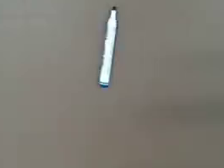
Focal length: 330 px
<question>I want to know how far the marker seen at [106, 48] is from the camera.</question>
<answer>Approximately 55.7 cm.</answer>
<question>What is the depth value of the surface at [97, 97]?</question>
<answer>Approximately 57.7 cm.</answer>
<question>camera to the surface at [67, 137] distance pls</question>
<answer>Approximately 58.9 cm.</answer>
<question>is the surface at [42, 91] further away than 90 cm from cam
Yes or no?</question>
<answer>No.</answer>
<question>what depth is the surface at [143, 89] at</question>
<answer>Approximately 57.5 cm.</answer>
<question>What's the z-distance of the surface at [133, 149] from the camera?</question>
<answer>Approximately 59.2 cm.</answer>
